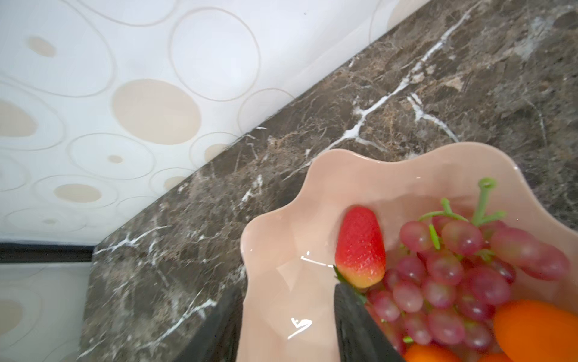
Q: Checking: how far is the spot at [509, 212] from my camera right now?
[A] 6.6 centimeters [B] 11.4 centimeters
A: B
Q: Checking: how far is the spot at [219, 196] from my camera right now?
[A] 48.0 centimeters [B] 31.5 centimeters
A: B
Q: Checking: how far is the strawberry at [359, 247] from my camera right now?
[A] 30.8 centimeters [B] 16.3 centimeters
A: B
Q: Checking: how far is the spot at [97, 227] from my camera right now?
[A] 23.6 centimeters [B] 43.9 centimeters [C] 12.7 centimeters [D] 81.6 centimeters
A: B
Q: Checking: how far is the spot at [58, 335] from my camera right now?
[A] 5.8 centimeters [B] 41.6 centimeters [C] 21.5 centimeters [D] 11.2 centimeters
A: B
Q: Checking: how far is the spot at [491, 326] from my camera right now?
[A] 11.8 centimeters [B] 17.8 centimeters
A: A
